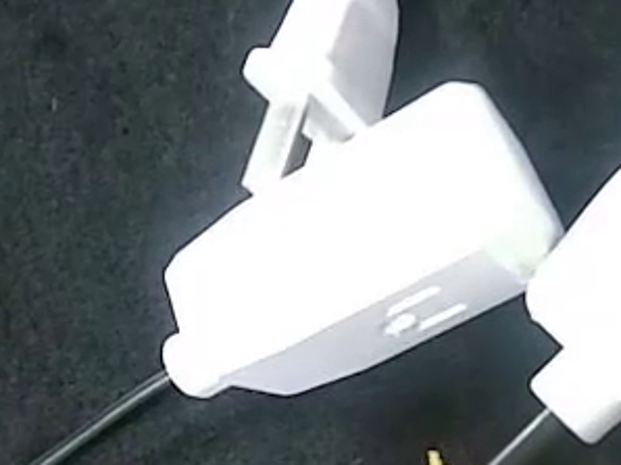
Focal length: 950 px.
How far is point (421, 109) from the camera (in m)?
0.117
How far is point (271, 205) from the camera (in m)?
0.124
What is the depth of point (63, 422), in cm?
16.2
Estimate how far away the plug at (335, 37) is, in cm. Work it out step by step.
Actual span ≈ 1.8 cm
Opposite edges: (291, 7), (390, 75)
Span in the image = √((390 - 291)² + (75 - 7)²) = 120 px
Depth = focal length · actual span / span in the image = 950 · 1.8 / 120 = 14.2 cm
